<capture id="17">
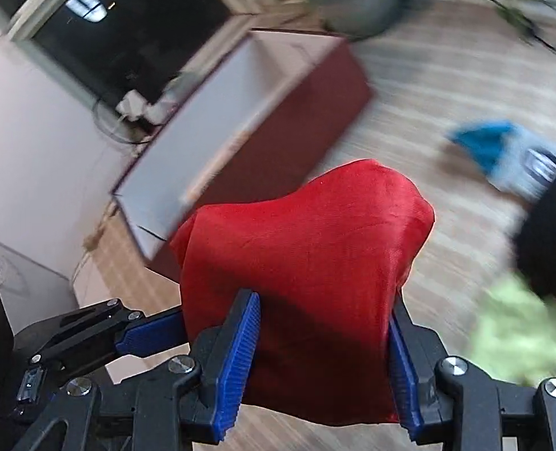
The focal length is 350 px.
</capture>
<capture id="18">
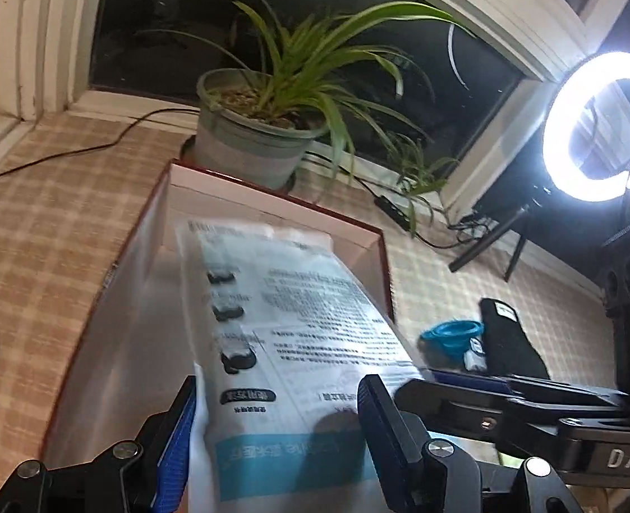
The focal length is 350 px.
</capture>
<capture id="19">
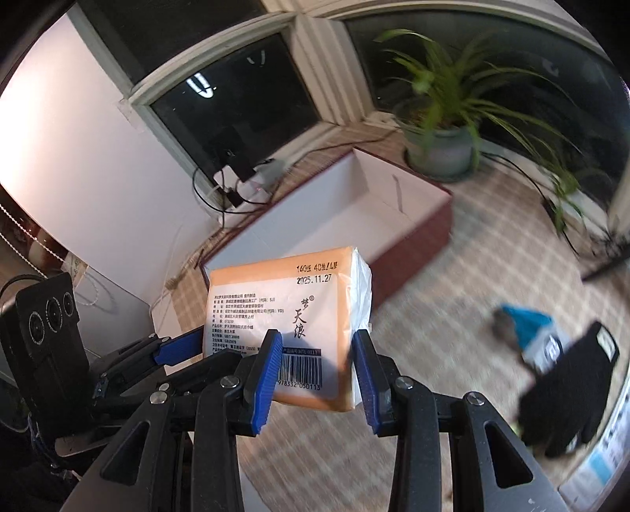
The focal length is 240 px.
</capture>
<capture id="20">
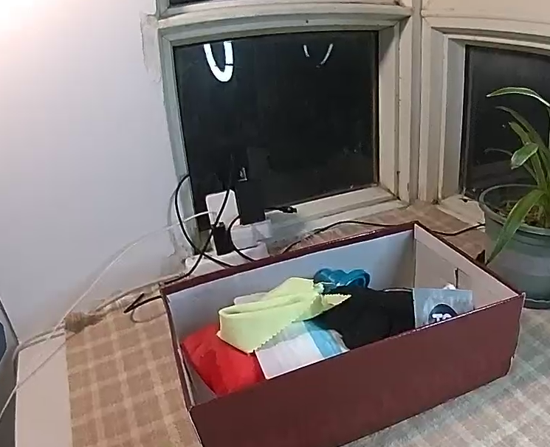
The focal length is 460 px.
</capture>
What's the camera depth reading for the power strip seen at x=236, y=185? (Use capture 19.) 49.3 cm
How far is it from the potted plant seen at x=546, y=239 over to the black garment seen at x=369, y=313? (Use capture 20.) 24.5 cm
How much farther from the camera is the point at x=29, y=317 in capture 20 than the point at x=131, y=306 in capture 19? 11.7 cm
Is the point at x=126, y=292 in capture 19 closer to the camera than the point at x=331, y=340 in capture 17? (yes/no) no
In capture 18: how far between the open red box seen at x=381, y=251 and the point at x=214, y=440 20.9 cm
